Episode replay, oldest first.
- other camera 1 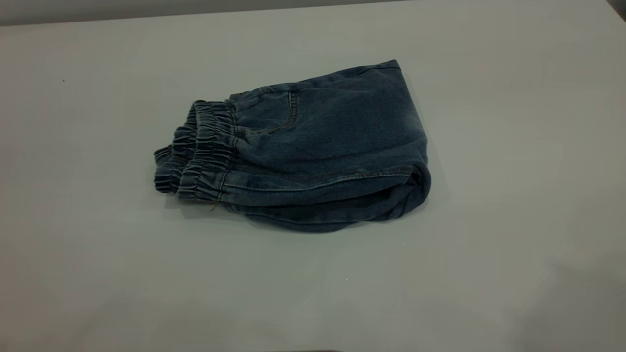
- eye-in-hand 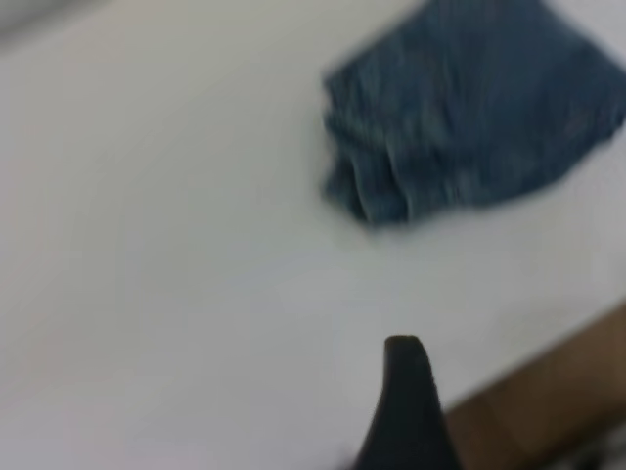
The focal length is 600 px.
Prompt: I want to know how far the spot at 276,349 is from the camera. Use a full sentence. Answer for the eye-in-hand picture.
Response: The scene depth at the spot at 276,349 is 20.5 inches.

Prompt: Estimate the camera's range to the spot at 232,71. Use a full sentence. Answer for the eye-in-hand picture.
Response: In camera coordinates, the spot at 232,71 has a depth of 24.6 inches.

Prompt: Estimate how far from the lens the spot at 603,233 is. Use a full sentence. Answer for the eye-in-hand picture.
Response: The distance between the lens and the spot at 603,233 is 21.4 inches.

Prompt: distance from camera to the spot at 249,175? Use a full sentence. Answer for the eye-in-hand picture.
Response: From where the picture was taken, the spot at 249,175 is about 22.8 inches away.

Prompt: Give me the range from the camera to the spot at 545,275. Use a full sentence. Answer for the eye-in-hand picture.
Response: The camera is separated from the spot at 545,275 by 20.9 inches.

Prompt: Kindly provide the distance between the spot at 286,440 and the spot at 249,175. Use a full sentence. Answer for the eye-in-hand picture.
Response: The distance of the spot at 286,440 from the spot at 249,175 is about 9.7 inches.

